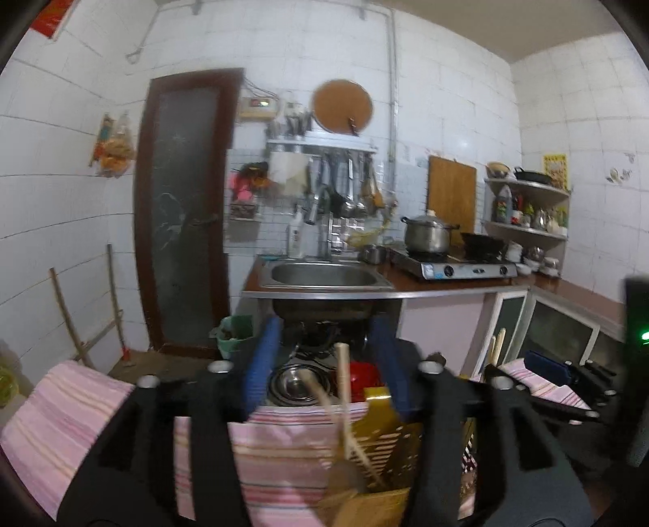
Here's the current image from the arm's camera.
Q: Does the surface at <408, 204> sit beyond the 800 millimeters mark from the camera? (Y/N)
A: Y.
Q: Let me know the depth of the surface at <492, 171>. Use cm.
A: About 148 centimeters.
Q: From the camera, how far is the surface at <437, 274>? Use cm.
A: About 102 centimeters from the camera.
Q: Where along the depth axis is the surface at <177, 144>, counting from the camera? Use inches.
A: Estimated at 47 inches.
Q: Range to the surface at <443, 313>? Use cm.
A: Depth: 106 centimeters.
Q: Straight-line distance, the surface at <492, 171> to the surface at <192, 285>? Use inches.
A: My estimate is 87 inches.
